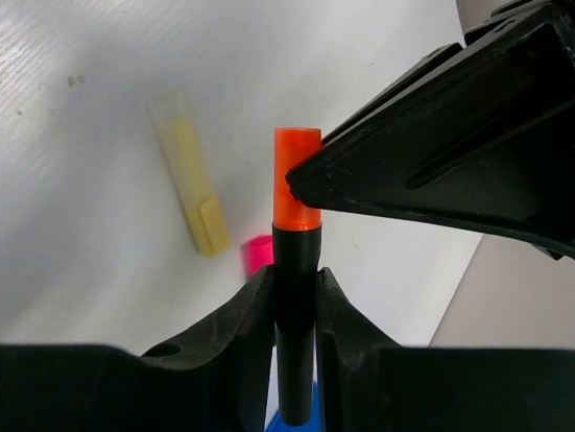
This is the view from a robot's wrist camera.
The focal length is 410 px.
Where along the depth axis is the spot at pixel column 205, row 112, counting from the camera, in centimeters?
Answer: The spot at pixel column 205, row 112 is at a depth of 28.2 cm.
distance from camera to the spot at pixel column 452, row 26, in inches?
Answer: Measured from the camera, the spot at pixel column 452, row 26 is 19.2 in away.
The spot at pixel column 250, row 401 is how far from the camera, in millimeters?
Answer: The z-distance from the camera to the spot at pixel column 250, row 401 is 86 mm.
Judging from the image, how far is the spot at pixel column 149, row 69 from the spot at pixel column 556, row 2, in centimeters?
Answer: As the crow flies, the spot at pixel column 149, row 69 to the spot at pixel column 556, row 2 is 21.7 cm.
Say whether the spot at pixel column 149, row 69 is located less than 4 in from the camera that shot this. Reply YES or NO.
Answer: NO
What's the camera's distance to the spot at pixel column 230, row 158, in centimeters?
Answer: The distance from the camera to the spot at pixel column 230, row 158 is 30.4 cm.
